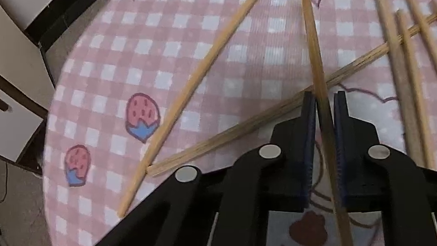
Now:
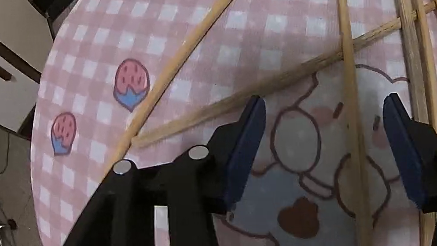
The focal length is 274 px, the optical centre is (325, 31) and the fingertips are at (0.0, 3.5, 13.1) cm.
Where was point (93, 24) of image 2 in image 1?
[98, 60]
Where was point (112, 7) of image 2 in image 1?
[117, 44]
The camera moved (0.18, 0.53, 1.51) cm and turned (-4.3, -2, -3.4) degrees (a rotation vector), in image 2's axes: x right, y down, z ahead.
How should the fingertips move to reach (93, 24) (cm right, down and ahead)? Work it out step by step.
Same point in image 1: (98, 60)
Lens distortion: too large to triangulate
Depth by eye ≈ 14.1 cm
Right of the camera ≈ -16.5 cm
Down from the camera ≈ -0.5 cm
Offset = (right, down, depth) - fingertips = (-16.5, -0.5, 14.1) - (0.0, 3.5, 13.1) = (-16.5, -4.0, 1.0) cm
Between the fingers? no
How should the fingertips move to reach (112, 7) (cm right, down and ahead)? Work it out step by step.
Same point in image 1: (117, 44)
Lens distortion: too large to triangulate
Depth by eye ≈ 15.1 cm
Right of the camera ≈ -15.2 cm
Down from the camera ≈ -1.7 cm
Offset = (right, down, depth) - fingertips = (-15.2, -1.7, 15.1) - (0.0, 3.5, 13.1) = (-15.2, -5.2, 2.0) cm
Between the fingers? no
